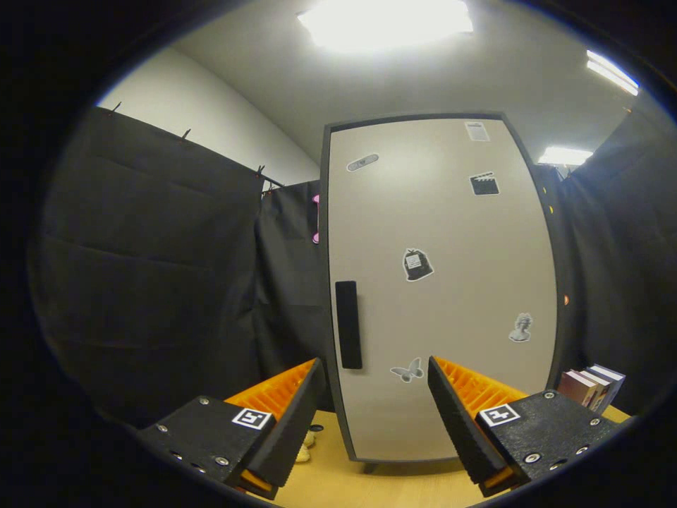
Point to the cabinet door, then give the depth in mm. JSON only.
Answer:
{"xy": [440, 282], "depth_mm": 290}

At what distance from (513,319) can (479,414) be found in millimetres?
268

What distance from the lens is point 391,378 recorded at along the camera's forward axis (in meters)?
0.29

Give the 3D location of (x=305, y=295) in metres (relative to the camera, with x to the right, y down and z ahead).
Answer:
(-0.175, 0.237, 1.151)

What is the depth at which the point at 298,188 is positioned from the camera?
1.45 meters

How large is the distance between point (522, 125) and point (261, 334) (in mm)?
3112

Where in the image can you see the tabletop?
[374,487]

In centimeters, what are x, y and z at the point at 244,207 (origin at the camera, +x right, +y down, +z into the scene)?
(-62.2, -34.7, 139.4)

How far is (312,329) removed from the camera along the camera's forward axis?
106.9 centimetres

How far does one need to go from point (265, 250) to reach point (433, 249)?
1.15 m

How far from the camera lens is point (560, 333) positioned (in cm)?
20.4

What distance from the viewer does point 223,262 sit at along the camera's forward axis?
1163 millimetres

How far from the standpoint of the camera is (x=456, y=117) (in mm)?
322

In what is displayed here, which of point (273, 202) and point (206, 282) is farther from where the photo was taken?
point (273, 202)

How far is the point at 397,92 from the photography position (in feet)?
5.01

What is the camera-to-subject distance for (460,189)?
0.30 m

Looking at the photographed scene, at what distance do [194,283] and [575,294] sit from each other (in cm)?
179.9

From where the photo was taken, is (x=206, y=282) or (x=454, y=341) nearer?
(x=454, y=341)
